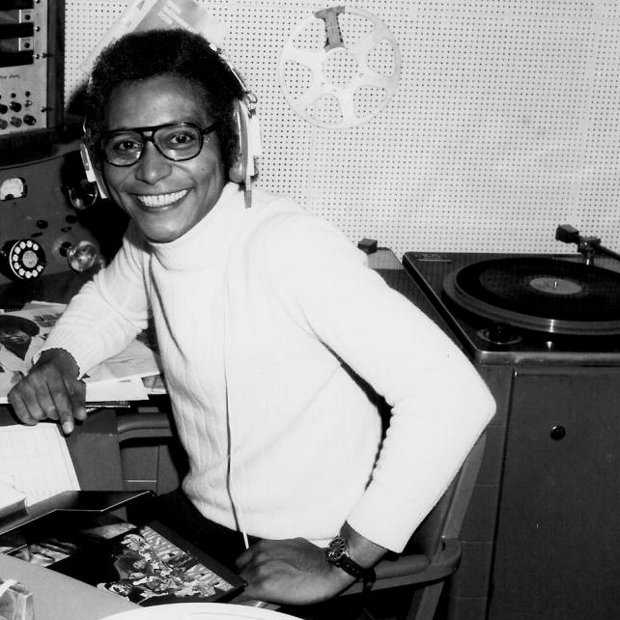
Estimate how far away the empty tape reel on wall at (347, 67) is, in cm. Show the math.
Edges: (339, 6), (339, 129)
Actual size ≈ 30.0 cm
Size in the image = 129 - 6 = 123 px
Focal length ≈ 1100 px
Depth = focal length * actual size / size in the image = 1100 * 30.0 / 123 = 268.3 cm
